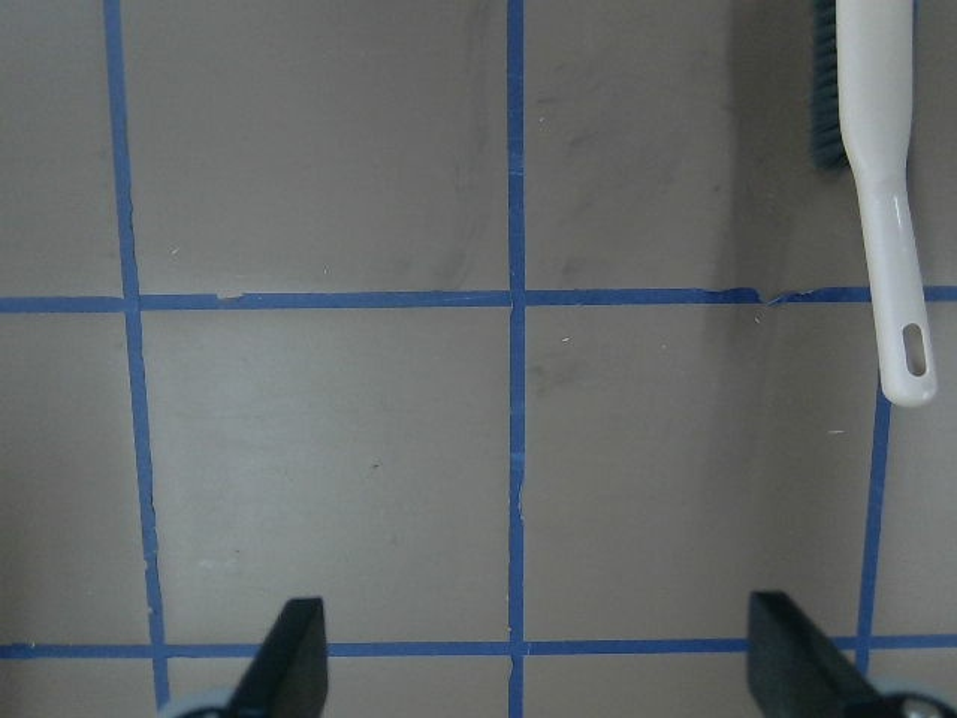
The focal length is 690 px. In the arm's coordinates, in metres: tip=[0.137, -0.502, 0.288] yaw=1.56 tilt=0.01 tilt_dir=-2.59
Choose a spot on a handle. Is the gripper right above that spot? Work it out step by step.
Handle: pixel (905, 355)
Going straight down, the gripper lands at: (504, 411)
Error right in the picture ≈ 0.210 m
Error up in the picture ≈ 0.040 m
Picture right, in the arm's axes = (cos(yaw), sin(yaw)) = (cos(1.56), sin(1.56)) = (0.011, 1.000)
Picture up, in the arm's axes = (-sin(yaw), cos(yaw)) = (-1.000, 0.011)
Move = error right × picture right + error up × picture up = 0.210 × (0.011, 1.000) + 0.040 × (-1.000, 0.011) = (-0.038, 0.210) m
Target = tip + move = (0.137, -0.502) + (-0.038, 0.210) = (0.099, -0.292) m
Distance to move = √((-0.038)² + 0.210²) = 0.213 m
Lined up (within 0.02 m)? 0.213 ≥ 0.02, so no
